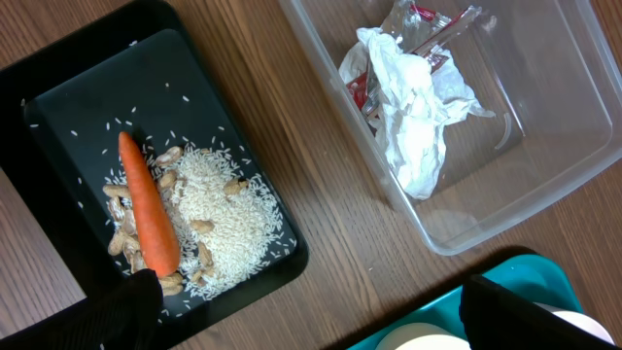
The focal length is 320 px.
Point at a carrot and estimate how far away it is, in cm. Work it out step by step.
Position in the image: (154, 227)
Opposite edges: (129, 135), (167, 274)
Apparent size = √((167 − 129)² + (274 − 135)²) = 144 px
Actual size ≈ 13.1 cm
Distance = focal length × actual size / apparent size = 320 × 13.1 / 144 = 29.1 cm
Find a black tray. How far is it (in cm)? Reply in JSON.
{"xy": [93, 76], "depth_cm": 29.1}
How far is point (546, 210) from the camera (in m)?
0.334
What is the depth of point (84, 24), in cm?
28.3
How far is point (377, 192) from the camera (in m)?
0.320
